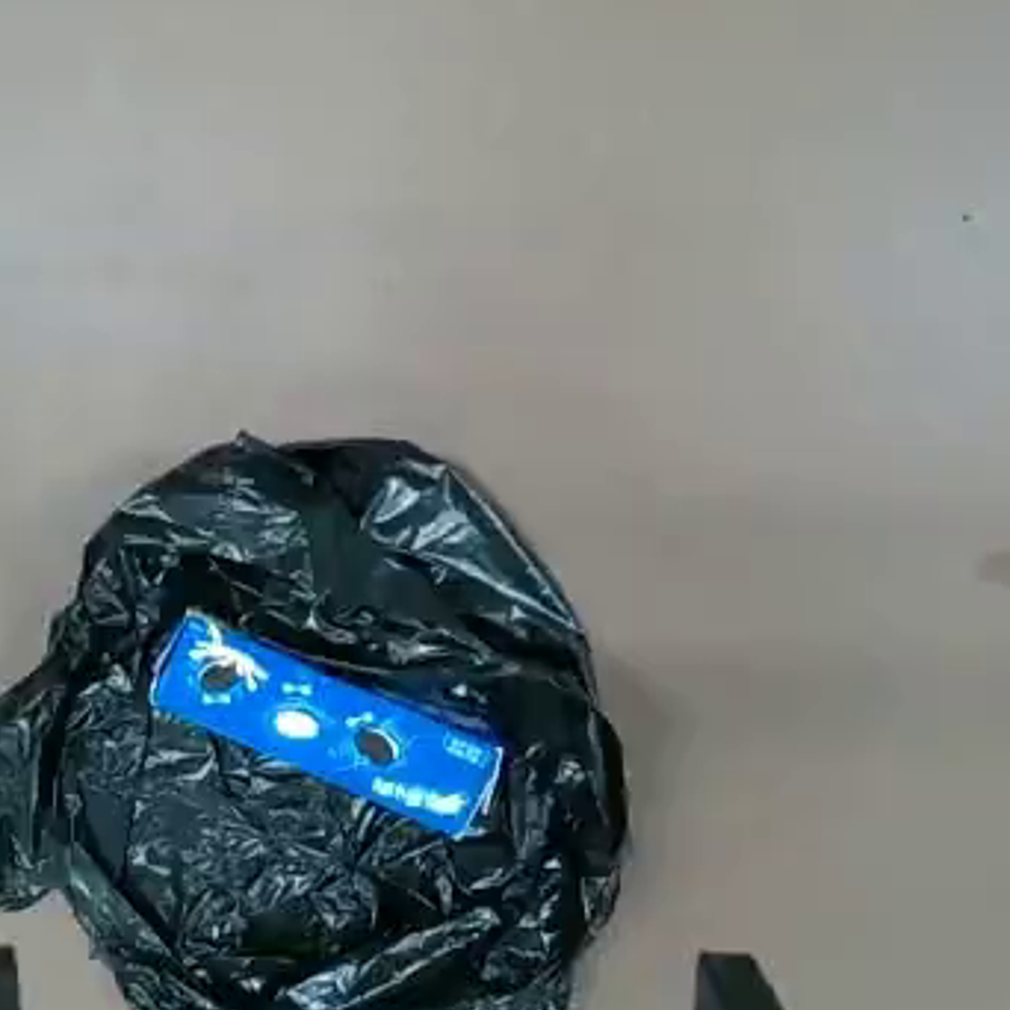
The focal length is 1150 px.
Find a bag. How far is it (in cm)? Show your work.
Pixel: (305, 792)
Endpoints: (59, 614), (597, 930)
Span in the image = √((597 − 59)² + (930 − 614)²) = 624 px
Actual span ≈ 33.2 cm
Depth = focal length × actual span ÷ span in the image = 1150 × 33.2 ÷ 624 = 61.2 cm
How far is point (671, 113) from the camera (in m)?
0.58
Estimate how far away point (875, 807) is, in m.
0.65
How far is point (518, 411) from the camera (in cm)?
60.9
